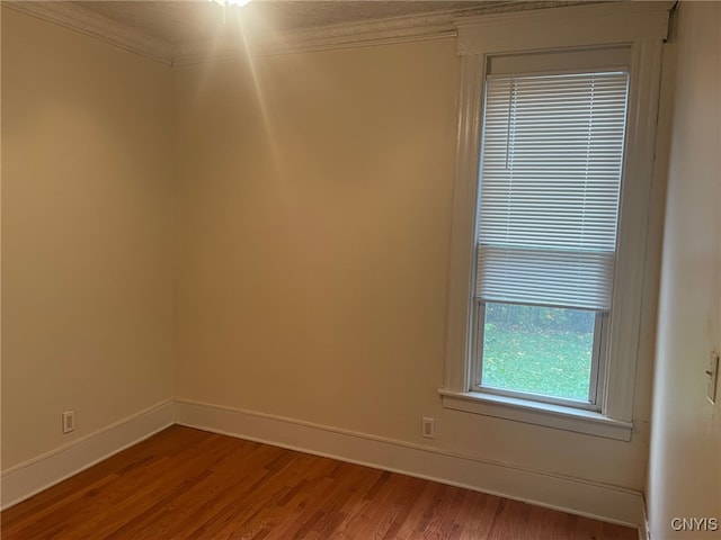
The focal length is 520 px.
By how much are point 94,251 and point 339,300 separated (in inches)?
56.2

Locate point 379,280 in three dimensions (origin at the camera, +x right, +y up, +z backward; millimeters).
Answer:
(107, -61, -2969)

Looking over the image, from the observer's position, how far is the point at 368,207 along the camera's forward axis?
2951 mm

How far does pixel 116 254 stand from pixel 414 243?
5.80 feet

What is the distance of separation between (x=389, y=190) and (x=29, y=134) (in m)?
1.83

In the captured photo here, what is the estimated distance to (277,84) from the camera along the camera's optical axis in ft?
10.2

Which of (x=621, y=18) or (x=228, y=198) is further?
(x=228, y=198)

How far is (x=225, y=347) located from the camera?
3455mm

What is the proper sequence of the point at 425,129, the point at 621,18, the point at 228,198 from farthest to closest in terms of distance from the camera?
1. the point at 228,198
2. the point at 425,129
3. the point at 621,18

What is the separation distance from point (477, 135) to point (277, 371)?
1873mm

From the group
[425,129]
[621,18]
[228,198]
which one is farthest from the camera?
[228,198]

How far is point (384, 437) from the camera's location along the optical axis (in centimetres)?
305

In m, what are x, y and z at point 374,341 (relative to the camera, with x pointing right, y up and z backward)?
(0.08, -0.42, -3.02)

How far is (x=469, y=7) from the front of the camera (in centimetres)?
259

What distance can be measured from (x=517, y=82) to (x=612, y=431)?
1807 mm

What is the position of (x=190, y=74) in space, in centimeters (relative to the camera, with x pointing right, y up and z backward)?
(-110, 126, -335)

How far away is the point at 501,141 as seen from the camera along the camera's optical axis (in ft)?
8.80

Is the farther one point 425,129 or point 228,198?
point 228,198

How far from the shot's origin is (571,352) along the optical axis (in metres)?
2.67

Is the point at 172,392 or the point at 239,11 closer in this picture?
the point at 239,11

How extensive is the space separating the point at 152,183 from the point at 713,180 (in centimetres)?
302

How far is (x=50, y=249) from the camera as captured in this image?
8.82 ft

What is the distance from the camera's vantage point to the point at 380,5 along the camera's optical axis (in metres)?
2.59
